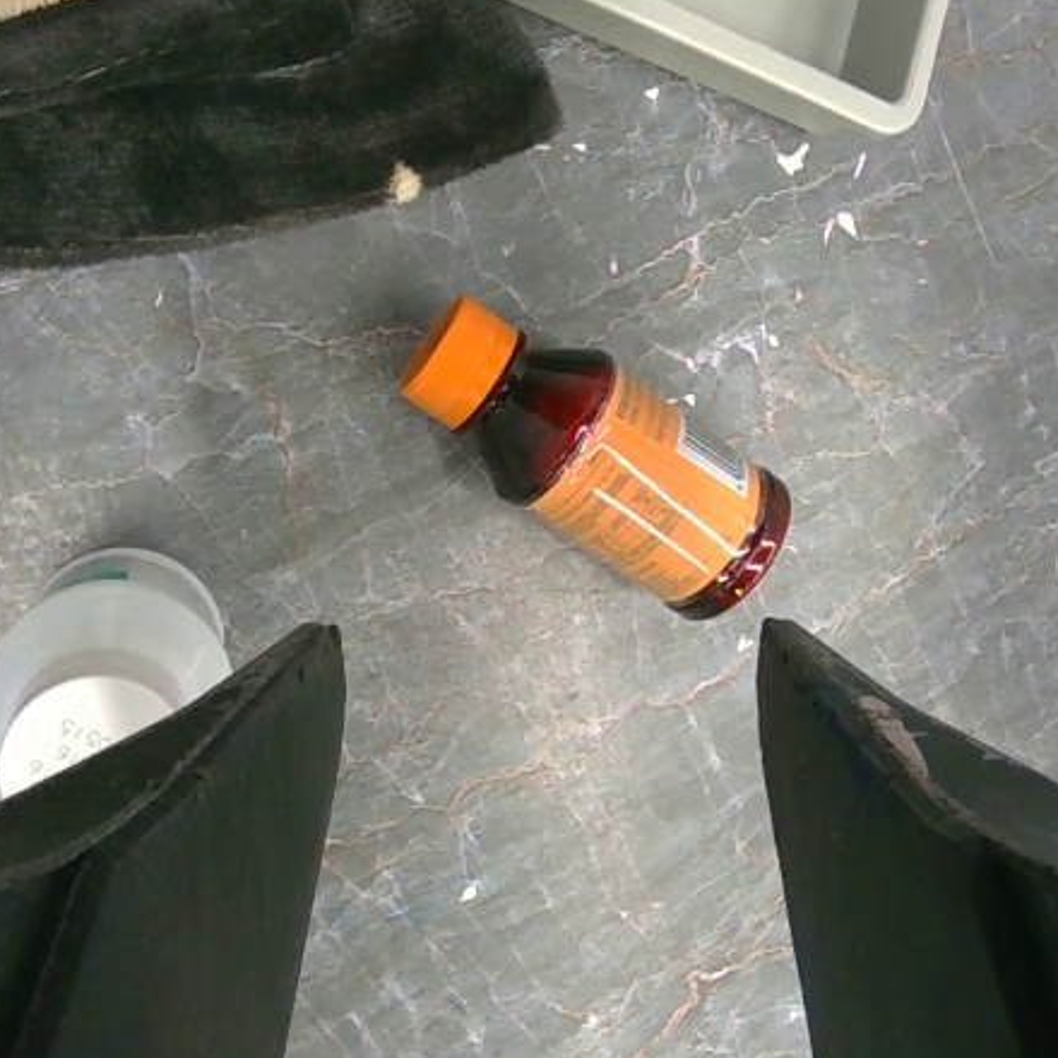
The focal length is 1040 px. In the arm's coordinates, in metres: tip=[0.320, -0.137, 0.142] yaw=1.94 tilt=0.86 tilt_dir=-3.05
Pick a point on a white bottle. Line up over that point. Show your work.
White bottle: at (107, 660)
Spot straight below the gripper: (397, 553)
Offset right in the picture ≈ -0.062 m
Offset up in the picture ≈ -0.006 m
Picture right, in the arm's axes = (cos(yaw), sin(yaw)) = (cos(1.94), sin(1.94)) = (-0.361, 0.933)
Picture up, in the arm's axes = (-sin(yaw), cos(yaw)) = (-0.933, -0.361)
Move = offset right × picture right + offset up × picture up = -0.062 × (-0.361, 0.933) + (-0.006) × (-0.933, -0.361) = (0.028, -0.056) m
New position = tip + move = (0.320, -0.137) + (0.028, -0.056) = (0.348, -0.193) m
Length of the move = √(0.028² + (-0.056)²) = 0.063 m
Lined up before the move (within 0.02 m)? 0.063 ≥ 0.02, so no
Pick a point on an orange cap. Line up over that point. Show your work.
Orange cap: at (470, 347)
Spot straight below the gripper: (397, 553)
Offset right in the picture ≈ 0.011 m
Offset up in the picture ≈ 0.051 m
Picture right, in the arm's axes = (cos(yaw), sin(yaw)) = (cos(1.94), sin(1.94)) = (-0.361, 0.933)
Picture up, in the arm's axes = (-sin(yaw), cos(yaw)) = (-0.933, -0.361)
Move = offset right × picture right + offset up × picture up = 0.011 × (-0.361, 0.933) + 0.051 × (-0.933, -0.361) = (-0.052, -0.008) m
New position = tip + move = (0.320, -0.137) + (-0.052, -0.008) = (0.268, -0.145) m
Length of the move = √((-0.052)² + (-0.008)²) = 0.053 m
Lined up before the move (within 0.02 m)? 0.053 ≥ 0.02, so no
